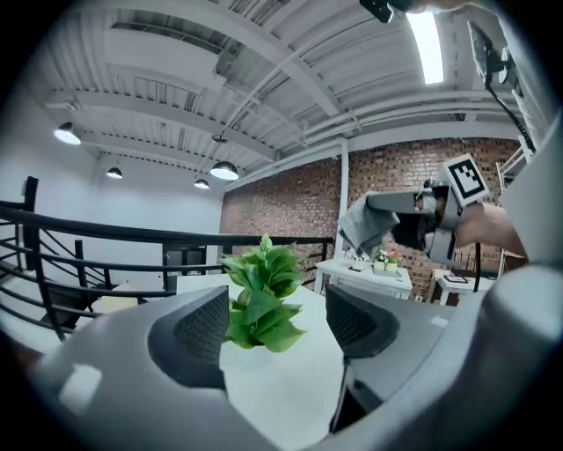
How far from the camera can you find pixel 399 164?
132.9 centimetres

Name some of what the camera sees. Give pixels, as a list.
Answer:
- plant (262,295)

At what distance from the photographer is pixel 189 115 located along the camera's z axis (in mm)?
1772

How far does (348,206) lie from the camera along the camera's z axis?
185.5 centimetres

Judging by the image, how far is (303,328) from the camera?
0.376m
